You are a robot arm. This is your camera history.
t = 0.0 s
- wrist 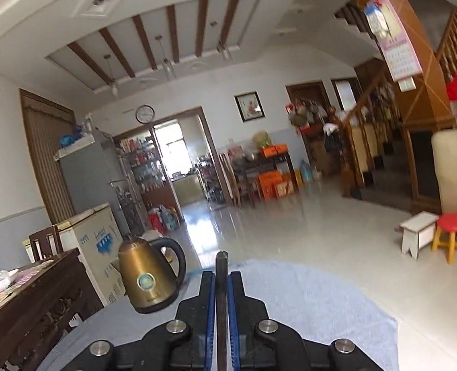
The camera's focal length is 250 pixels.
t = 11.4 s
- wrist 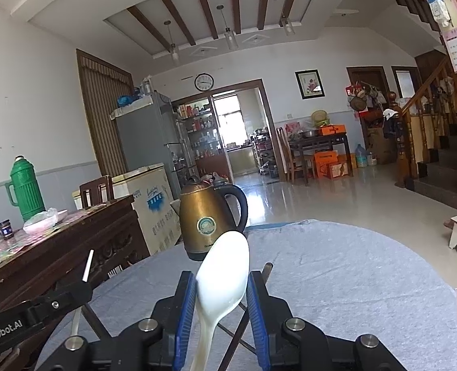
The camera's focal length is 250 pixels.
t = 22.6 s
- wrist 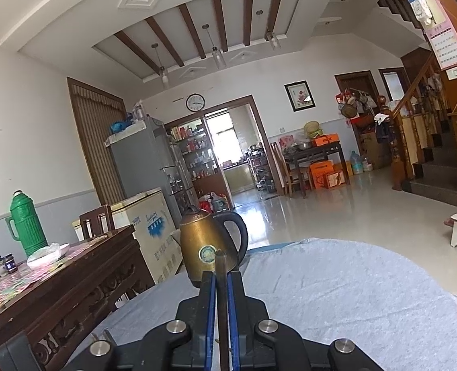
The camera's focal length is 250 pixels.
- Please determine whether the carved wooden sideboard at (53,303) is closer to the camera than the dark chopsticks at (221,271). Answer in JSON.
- {"estimate": false}
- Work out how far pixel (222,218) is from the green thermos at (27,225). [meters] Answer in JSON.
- {"estimate_m": 0.83}
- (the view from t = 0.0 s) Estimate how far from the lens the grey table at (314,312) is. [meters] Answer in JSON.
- {"estimate_m": 0.44}
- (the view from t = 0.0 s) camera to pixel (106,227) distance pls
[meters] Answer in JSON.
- {"estimate_m": 2.20}
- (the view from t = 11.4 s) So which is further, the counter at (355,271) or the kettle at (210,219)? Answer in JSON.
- {"estimate": "kettle"}
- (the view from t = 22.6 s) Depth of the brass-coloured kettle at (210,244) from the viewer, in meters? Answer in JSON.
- {"estimate_m": 0.66}
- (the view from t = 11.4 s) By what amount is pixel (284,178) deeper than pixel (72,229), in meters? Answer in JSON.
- {"estimate_m": 3.96}
